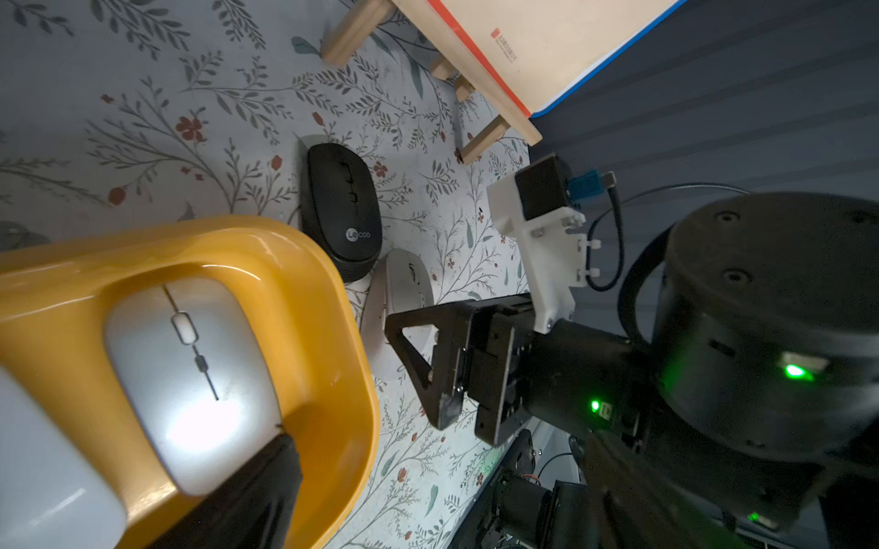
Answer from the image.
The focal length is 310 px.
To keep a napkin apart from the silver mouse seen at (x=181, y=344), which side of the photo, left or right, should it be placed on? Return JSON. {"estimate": "right"}
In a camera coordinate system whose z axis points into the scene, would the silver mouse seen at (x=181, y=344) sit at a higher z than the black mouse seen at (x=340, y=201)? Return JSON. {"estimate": "no"}
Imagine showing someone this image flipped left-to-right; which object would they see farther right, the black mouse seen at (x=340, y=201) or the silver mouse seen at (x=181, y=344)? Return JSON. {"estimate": "the silver mouse"}
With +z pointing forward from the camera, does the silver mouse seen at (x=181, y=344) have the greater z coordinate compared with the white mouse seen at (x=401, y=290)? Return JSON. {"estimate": "no"}
